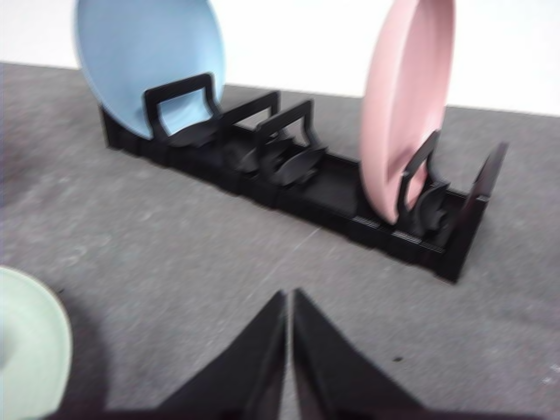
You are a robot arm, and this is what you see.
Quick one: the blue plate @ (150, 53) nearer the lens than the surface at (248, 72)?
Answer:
Yep
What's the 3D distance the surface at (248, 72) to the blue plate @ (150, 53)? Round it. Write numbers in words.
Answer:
Eleven inches
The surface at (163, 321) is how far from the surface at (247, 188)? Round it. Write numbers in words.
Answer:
Six inches
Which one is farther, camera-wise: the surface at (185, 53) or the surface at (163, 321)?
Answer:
The surface at (185, 53)
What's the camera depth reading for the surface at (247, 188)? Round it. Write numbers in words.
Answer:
Fifteen inches
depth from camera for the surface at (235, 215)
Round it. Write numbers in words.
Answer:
Fifteen inches
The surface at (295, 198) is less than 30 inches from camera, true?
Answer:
Yep
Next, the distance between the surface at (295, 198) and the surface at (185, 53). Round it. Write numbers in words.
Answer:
Ten inches
